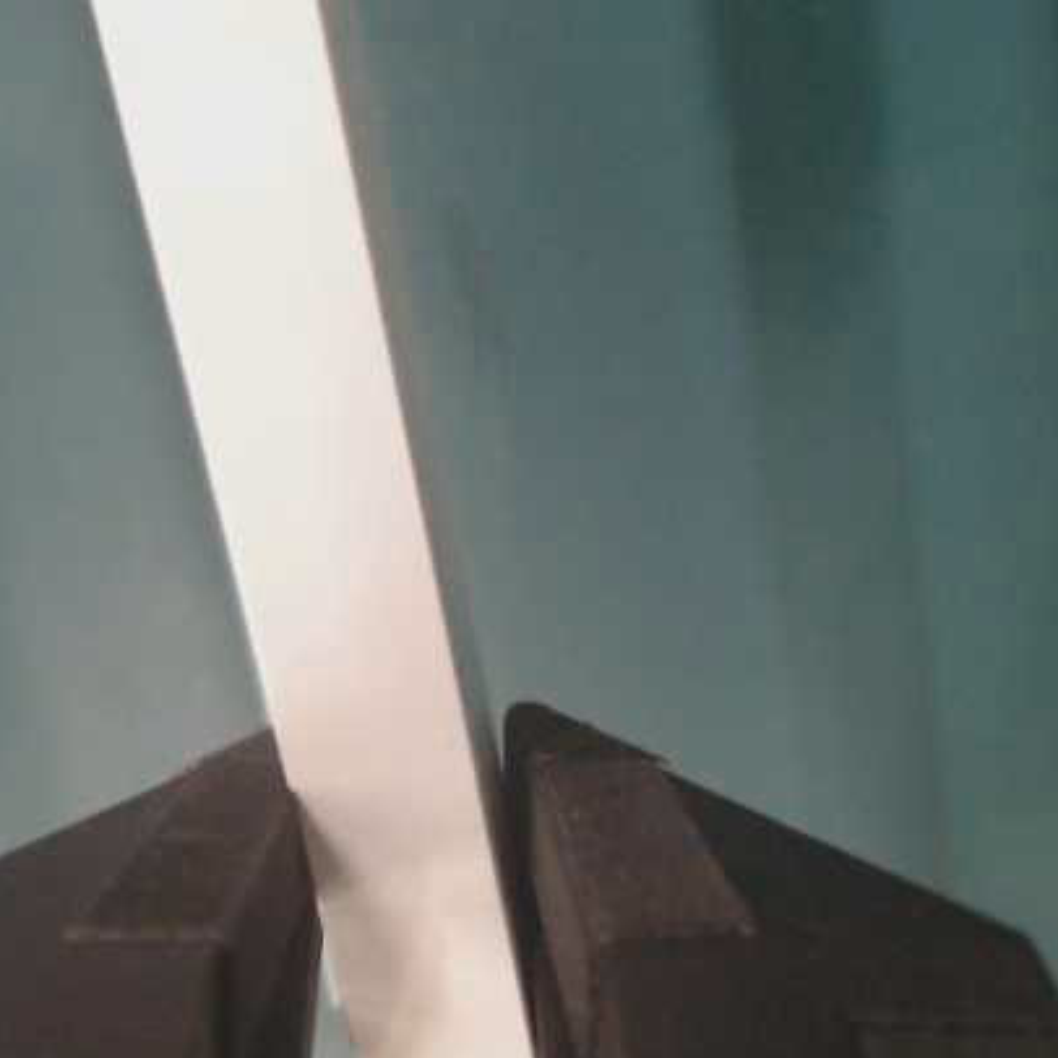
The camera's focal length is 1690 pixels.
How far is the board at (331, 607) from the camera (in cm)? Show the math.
Actual size ≈ 1.5 cm
Opposite edges: (246, 625), (438, 585)
Apparent size = sqrt((438 - 246)^2 + (625 - 585)^2) = 196 px
Distance = focal length * actual size / apparent size = 1690 * 1.5 / 196 = 12.9 cm
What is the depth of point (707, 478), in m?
0.376
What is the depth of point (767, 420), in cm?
37.1
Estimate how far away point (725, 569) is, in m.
0.383
